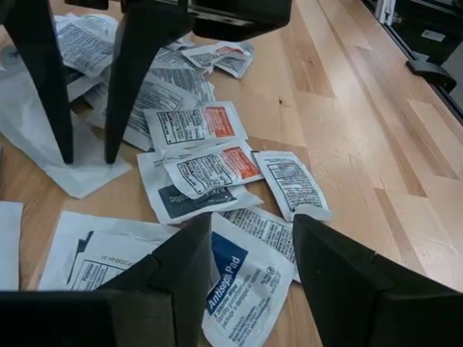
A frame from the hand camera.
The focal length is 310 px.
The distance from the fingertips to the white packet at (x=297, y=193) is 7 cm.
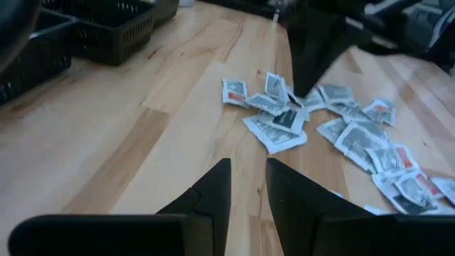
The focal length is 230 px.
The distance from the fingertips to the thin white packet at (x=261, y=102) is 16 cm.
